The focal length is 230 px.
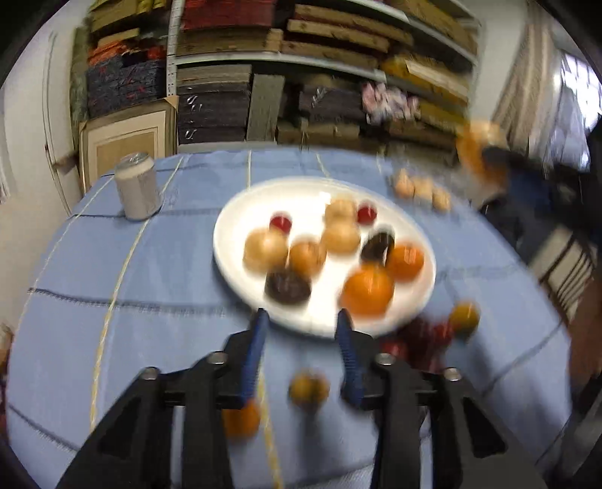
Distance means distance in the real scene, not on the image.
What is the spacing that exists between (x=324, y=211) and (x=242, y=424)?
28.8cm

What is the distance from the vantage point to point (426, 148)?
48.60 inches

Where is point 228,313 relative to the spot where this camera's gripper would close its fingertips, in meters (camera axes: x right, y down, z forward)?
(-0.068, 0.019, 0.073)

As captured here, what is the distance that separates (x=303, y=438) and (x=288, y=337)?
9.0 centimetres

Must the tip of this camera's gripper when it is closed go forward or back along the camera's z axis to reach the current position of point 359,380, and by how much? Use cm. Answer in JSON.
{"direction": "back", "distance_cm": 6.2}

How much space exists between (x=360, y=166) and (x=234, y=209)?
1.204 feet

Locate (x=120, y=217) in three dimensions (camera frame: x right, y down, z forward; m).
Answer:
(-0.284, -0.060, 0.275)

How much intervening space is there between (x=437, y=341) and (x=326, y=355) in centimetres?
10.6

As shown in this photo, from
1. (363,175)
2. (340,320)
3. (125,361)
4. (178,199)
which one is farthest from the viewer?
(363,175)

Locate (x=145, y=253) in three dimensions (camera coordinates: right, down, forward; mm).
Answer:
(-193, -3, 238)

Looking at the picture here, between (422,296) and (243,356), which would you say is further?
(422,296)

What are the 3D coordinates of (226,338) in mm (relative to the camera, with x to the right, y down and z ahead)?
(-66, 71, 185)

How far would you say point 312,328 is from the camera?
6.51 inches

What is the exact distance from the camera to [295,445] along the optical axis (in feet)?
0.421

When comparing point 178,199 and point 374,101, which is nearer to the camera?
point 178,199

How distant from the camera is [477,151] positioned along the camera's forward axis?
95mm

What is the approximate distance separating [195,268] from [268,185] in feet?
0.510

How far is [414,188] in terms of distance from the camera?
42.5 centimetres

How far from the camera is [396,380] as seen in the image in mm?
64

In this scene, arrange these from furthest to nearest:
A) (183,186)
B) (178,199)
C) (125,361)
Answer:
(183,186) → (178,199) → (125,361)

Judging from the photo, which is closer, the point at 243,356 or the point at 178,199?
the point at 243,356

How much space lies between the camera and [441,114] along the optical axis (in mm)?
1085

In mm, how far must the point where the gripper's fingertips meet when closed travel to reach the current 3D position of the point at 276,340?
76

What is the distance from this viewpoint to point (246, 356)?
0.081m

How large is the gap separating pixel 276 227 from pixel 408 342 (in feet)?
0.611

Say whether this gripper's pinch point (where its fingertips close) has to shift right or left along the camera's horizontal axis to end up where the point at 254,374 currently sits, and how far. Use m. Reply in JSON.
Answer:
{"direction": "left", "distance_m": 0.018}

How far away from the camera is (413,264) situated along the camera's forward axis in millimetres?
232
